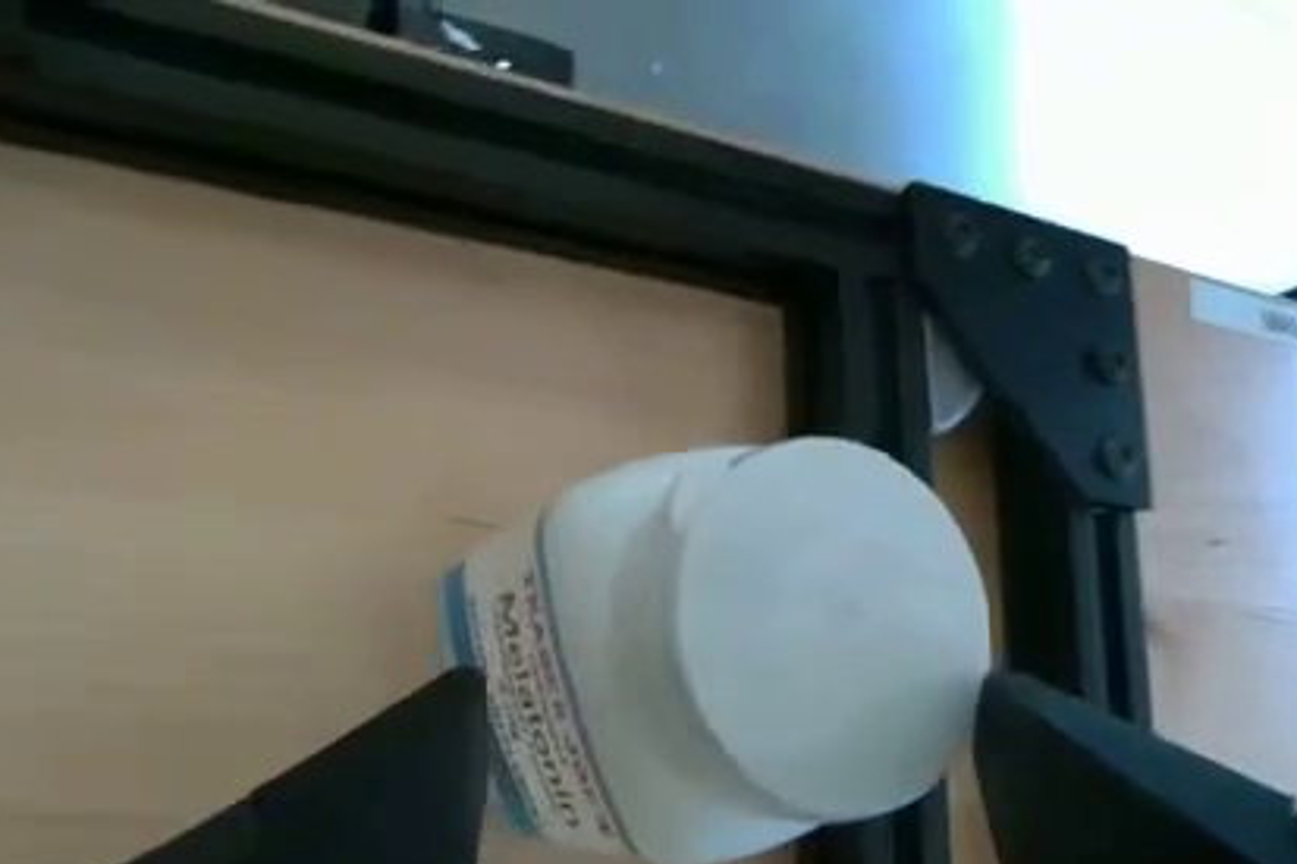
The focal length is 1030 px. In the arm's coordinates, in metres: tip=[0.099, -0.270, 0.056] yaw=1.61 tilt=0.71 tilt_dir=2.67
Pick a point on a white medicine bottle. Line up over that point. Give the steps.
White medicine bottle: pixel (714, 692)
Where the gripper would land: (740, 740)
Gap right in the image ≈ -0.007 m
Gap up in the image ≈ 0.004 m
Image right, in the arm's axes = (cos(yaw), sin(yaw)) = (cos(1.61), sin(1.61)) = (-0.039, 0.999)
Image up, in the arm's axes = (-sin(yaw), cos(yaw)) = (-0.999, -0.039)
Move = gap right · image right + gap up · image up = -0.007 · (-0.039, 0.999) + 0.004 · (-0.999, -0.039) = (-0.004, -0.007) m
Target = tip + move = (0.099, -0.270) + (-0.004, -0.007) = (0.095, -0.277) m
Length of the move = √((-0.004)² + (-0.007)²) = 0.008 m
Lined up before the move (within 0.02 m)? 0.008 < 0.02, so yes
